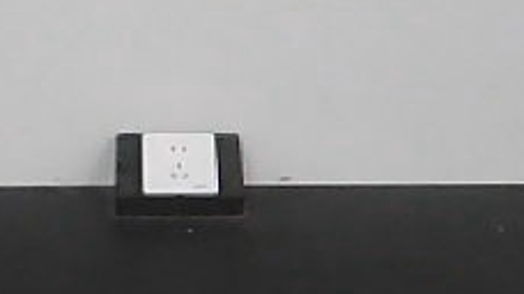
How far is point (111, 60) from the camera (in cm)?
131.5
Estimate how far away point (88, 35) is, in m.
1.300
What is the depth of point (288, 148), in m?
1.358
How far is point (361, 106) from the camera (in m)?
1.327
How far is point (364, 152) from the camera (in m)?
1.355
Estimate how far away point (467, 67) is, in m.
1.310
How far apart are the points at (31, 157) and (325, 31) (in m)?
0.370
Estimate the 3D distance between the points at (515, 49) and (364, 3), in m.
0.184
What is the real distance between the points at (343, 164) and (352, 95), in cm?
8.5
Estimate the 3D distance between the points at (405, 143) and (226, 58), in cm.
23.4
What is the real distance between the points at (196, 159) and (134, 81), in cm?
11.7
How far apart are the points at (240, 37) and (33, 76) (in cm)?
24.0
